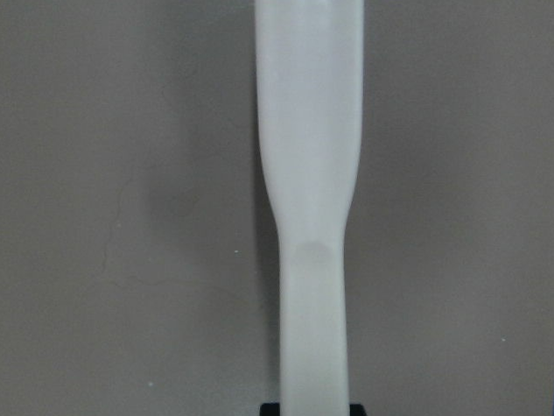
The camera depth at the surface at (534, 405) is twenty-five centimetres.
From the viewpoint of this photo, the surface at (34, 18) is twenty-three centimetres away.
The surface at (464, 203) lies at roughly twenty-four centimetres from the camera.
